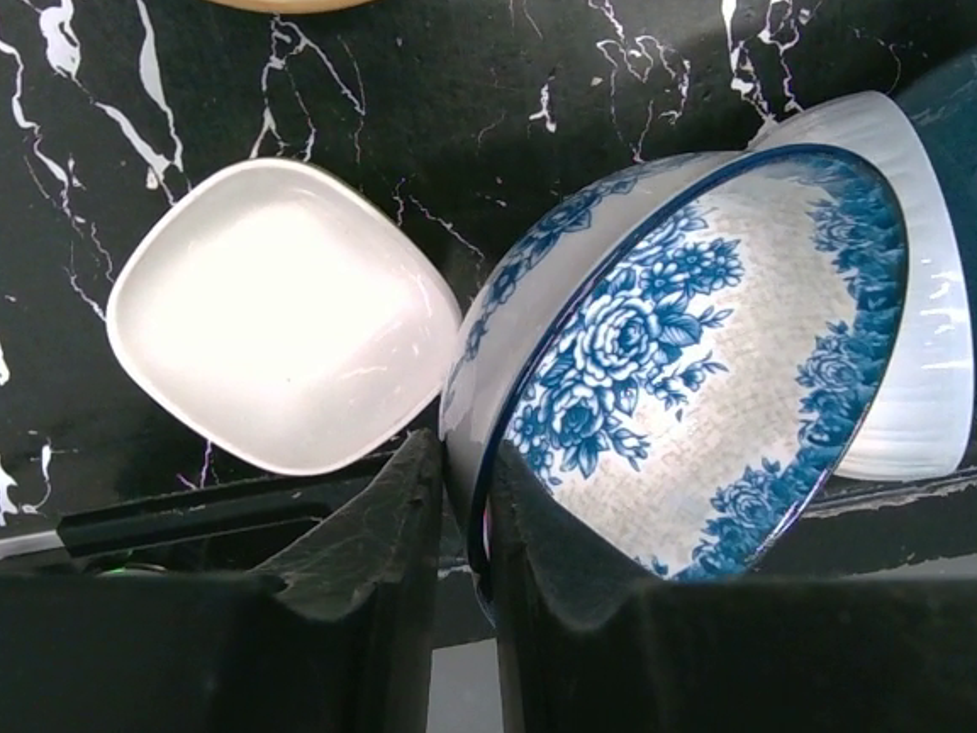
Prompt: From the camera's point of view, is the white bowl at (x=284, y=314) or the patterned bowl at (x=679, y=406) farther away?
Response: The white bowl

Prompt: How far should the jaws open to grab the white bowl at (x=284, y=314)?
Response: About 10.4 centimeters

